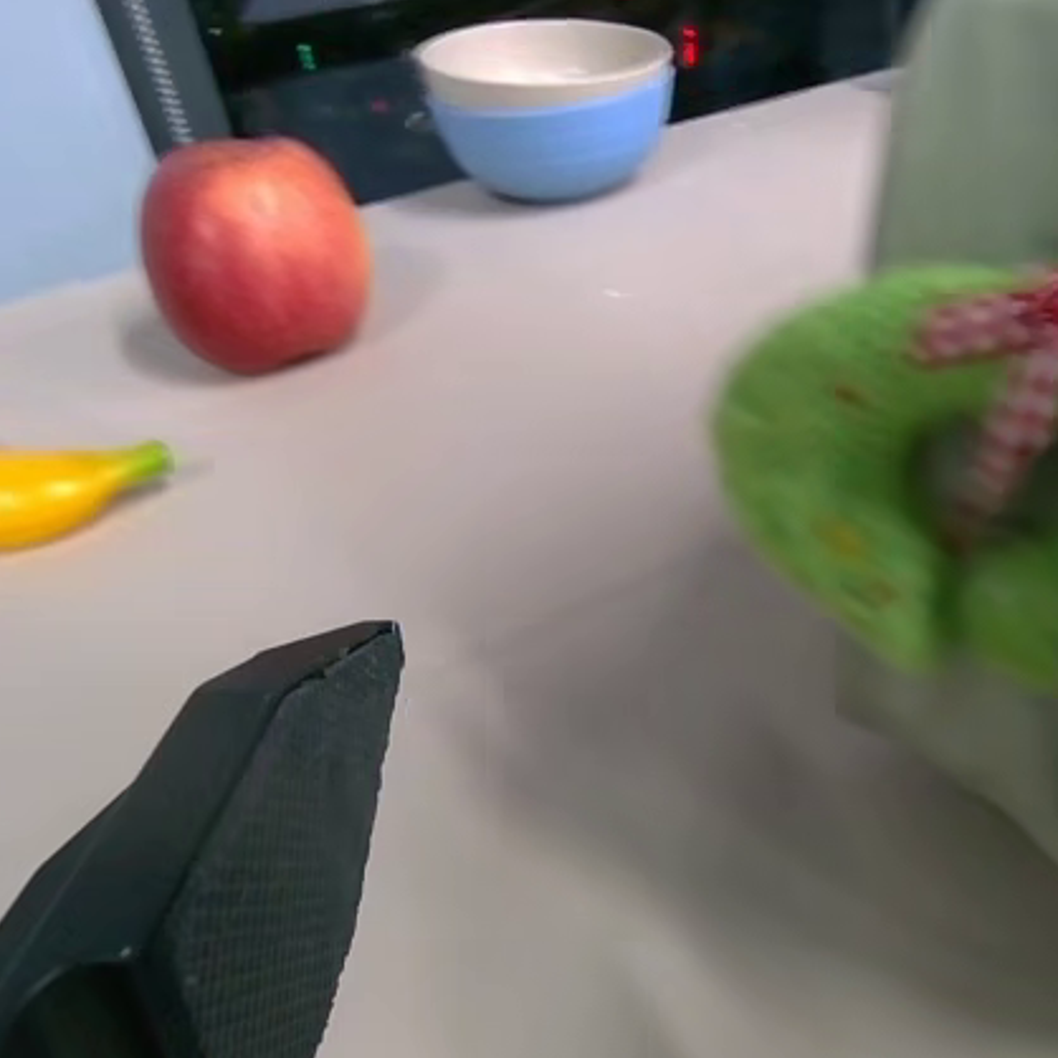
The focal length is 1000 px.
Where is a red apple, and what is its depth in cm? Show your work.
Pixel: (256, 261)
Edges: (227, 141), (283, 366)
Apparent size = sqrt((283 - 227)^2 + (366 - 141)^2) = 232 px
Actual size: about 8.9 cm
Distance = focal length * actual size / apparent size = 1000 * 8.9 / 232 = 38.4 cm
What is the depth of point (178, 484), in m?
0.34
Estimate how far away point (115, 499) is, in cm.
34.1
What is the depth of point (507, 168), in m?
0.52
